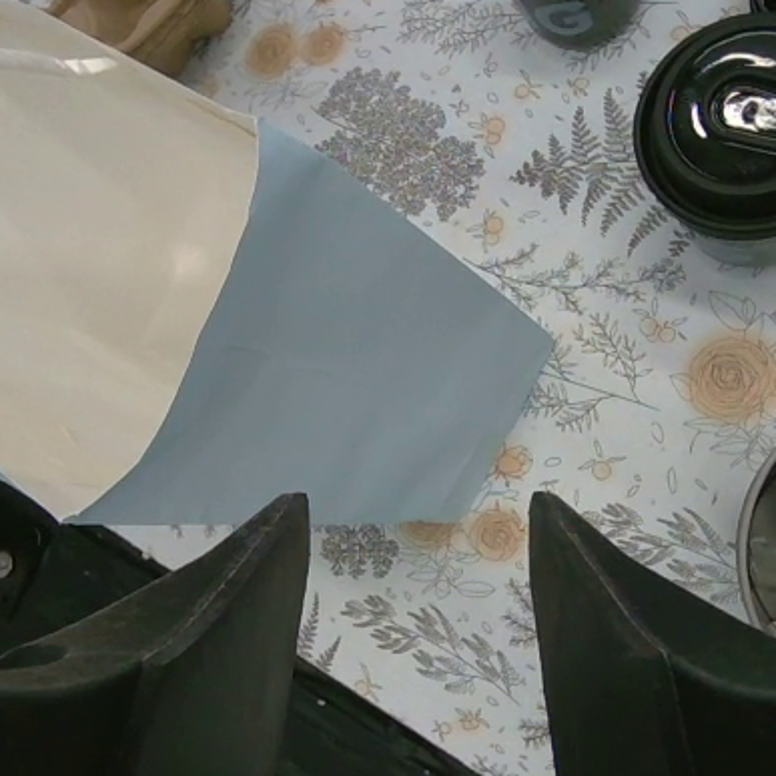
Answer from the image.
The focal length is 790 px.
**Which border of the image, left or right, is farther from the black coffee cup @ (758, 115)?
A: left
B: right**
A: left

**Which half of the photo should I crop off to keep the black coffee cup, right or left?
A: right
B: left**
B: left

